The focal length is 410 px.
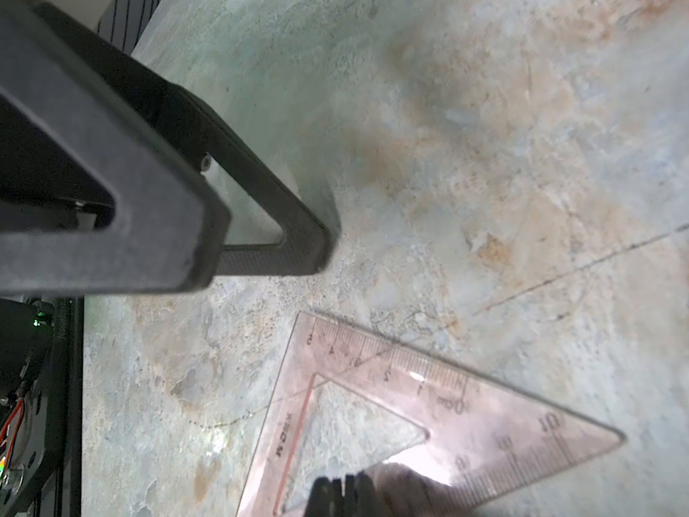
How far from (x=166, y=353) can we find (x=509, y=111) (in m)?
0.17

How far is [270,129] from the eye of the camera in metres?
0.19

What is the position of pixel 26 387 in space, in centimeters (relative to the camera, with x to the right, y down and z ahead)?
(-21.6, 8.2, 27.0)

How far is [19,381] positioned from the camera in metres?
0.27

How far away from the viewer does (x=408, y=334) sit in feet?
0.34

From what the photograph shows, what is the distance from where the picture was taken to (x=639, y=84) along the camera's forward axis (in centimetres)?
8.7

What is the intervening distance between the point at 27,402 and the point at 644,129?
350 mm

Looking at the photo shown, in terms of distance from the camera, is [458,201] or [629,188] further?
[458,201]

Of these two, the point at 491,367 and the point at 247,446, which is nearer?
the point at 491,367

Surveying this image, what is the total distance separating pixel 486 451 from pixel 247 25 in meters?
0.24

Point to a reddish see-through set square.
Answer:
(382, 397)

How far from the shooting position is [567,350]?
0.08 meters

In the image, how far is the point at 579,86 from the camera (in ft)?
0.31

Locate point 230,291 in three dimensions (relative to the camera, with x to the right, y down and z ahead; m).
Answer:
(-0.048, 0.013, 0.169)

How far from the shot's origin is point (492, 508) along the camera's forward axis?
80 mm

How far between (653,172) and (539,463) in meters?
0.06

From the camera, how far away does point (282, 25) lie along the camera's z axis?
0.21m

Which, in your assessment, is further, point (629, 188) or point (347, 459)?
point (347, 459)
